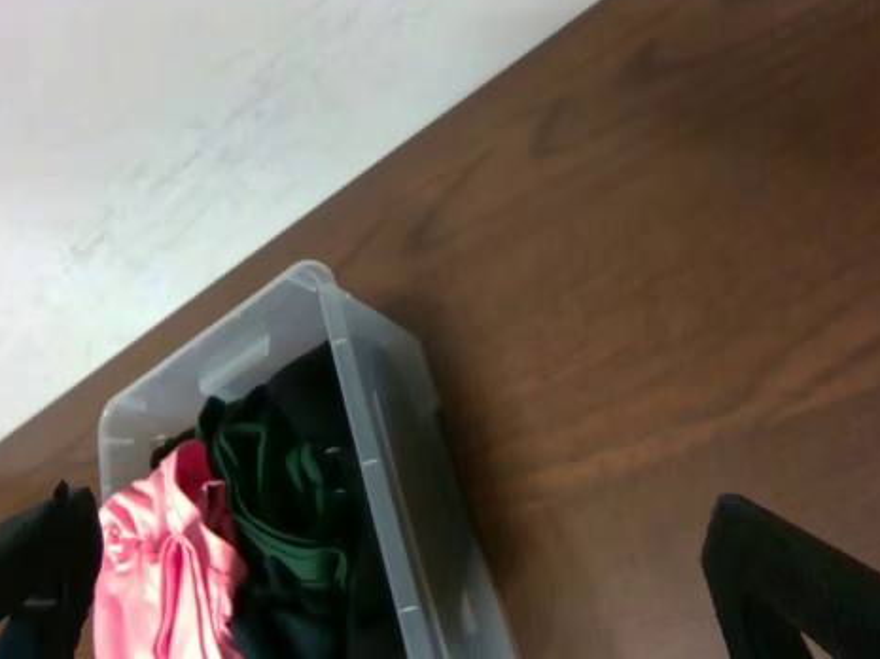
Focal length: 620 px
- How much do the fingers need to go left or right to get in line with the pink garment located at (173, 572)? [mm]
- With respect to the gripper tips, the lateral displacement of the pink garment located at (173, 572) is 145 mm to the left.
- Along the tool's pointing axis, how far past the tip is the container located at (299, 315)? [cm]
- The along-axis distance from the fingertips to the container located at (299, 315) works out to 33.0 cm.
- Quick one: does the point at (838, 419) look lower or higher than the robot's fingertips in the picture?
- In the picture, the point at (838, 419) appears higher than the robot's fingertips.
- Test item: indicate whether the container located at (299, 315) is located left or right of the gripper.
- The side of the gripper that the container located at (299, 315) is on is the left.
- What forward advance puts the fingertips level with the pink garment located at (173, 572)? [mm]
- The axial distance from the jaws to the pink garment located at (173, 572) is 210 mm.
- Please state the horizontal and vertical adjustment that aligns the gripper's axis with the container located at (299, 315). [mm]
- In the gripper's own frame, pointing the fingers straight at the container located at (299, 315) calls for a shift of 75 mm to the left and 112 mm down.
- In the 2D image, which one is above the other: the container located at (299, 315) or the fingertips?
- In the 2D image, the container located at (299, 315) is above the fingertips.
